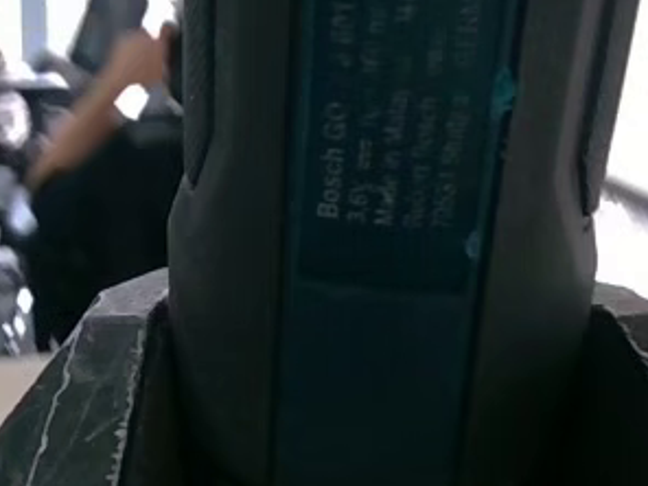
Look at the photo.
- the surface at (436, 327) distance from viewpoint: 6.6 centimeters
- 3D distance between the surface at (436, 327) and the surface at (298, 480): 1.9 centimeters
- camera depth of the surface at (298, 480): 7.3 centimeters
